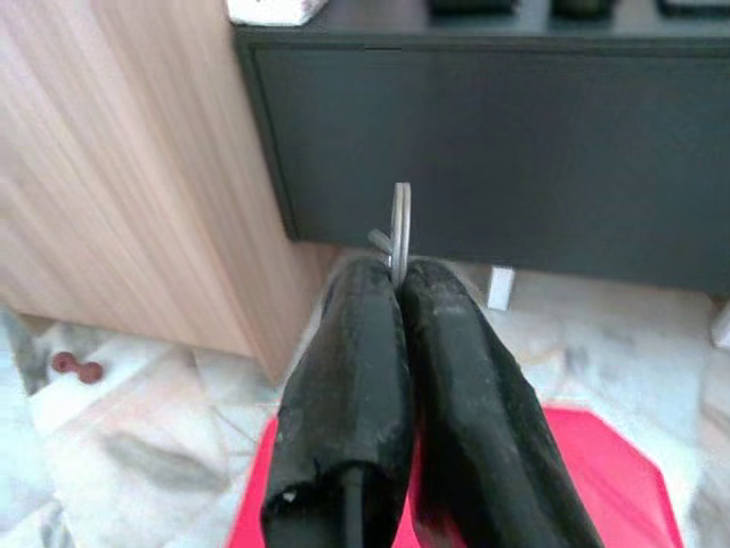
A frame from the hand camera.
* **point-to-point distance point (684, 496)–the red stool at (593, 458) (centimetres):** 56
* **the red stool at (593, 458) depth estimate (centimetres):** 28
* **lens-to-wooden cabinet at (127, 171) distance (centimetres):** 51
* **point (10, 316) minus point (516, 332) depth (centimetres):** 14
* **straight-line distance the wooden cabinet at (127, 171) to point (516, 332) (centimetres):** 70
